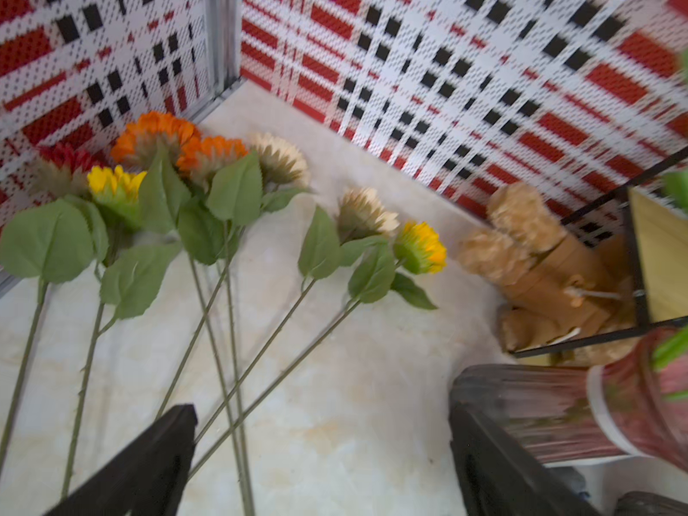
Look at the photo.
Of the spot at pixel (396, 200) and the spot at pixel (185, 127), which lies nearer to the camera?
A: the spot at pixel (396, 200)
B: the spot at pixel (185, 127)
B
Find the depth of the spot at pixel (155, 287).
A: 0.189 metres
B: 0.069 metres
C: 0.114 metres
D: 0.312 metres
D
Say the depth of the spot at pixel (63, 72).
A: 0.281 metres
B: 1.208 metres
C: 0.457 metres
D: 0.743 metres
A
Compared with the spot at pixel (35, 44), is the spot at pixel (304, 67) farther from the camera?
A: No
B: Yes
B
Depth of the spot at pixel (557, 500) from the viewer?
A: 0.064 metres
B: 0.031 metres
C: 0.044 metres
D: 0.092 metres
A
